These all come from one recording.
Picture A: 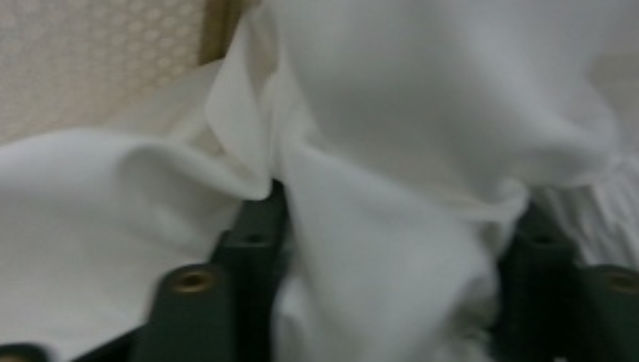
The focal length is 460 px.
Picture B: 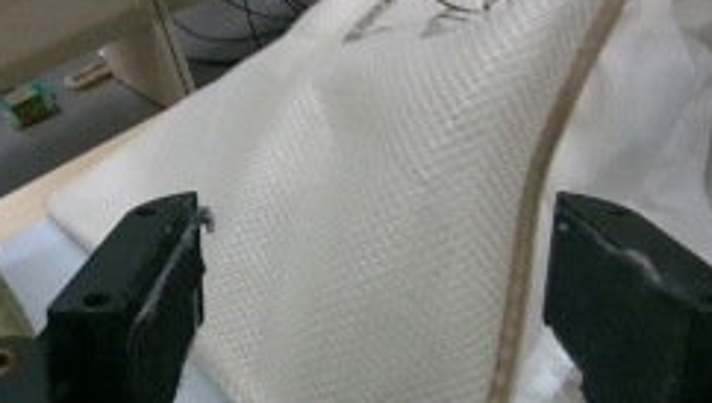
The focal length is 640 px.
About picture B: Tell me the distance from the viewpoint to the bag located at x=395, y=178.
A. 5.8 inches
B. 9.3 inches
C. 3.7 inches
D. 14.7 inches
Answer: B
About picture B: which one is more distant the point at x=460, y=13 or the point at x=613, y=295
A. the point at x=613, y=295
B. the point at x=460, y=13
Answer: B
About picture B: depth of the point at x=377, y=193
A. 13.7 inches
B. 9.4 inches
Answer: B
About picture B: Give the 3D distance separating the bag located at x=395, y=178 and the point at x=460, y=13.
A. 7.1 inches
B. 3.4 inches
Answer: B
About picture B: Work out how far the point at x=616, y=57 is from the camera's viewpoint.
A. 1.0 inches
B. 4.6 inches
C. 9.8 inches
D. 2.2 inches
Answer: C
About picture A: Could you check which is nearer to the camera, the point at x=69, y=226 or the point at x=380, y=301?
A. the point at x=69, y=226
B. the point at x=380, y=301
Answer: B
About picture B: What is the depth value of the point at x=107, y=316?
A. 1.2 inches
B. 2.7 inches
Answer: B
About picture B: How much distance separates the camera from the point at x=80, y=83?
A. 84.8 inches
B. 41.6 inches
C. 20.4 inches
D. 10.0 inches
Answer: A
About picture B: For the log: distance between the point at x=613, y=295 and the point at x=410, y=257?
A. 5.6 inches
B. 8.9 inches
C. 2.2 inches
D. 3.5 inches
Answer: A
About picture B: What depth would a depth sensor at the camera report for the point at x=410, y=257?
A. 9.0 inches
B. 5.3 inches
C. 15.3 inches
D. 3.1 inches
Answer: A
